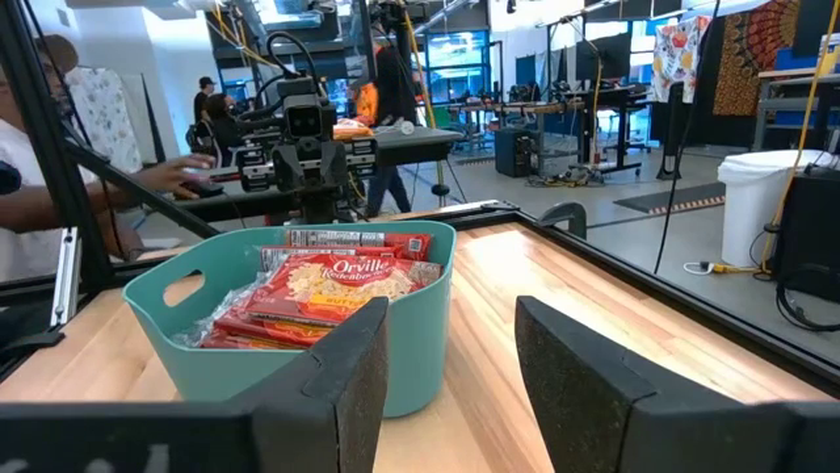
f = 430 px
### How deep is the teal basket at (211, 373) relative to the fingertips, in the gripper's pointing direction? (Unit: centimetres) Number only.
18.4

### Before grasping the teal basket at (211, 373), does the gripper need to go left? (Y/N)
Y.

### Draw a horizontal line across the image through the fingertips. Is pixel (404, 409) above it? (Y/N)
N.

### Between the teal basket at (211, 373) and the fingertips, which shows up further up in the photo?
The fingertips.

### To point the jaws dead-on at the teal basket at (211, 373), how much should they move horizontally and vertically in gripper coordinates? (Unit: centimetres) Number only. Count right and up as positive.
-17.5, -16.5

